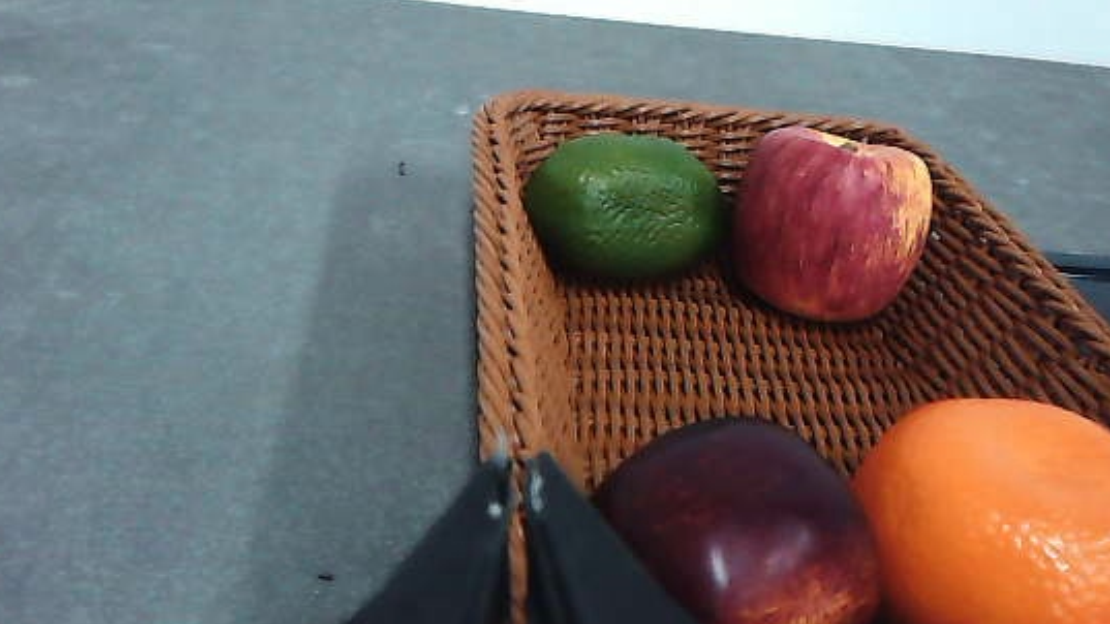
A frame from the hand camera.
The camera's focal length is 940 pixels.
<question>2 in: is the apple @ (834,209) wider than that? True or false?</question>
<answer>True.</answer>
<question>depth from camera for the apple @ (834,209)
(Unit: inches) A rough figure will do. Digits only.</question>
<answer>13</answer>
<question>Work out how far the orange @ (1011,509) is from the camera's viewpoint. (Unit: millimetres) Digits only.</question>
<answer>213</answer>
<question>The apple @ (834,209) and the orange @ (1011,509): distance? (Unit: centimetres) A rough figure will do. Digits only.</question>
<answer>14</answer>
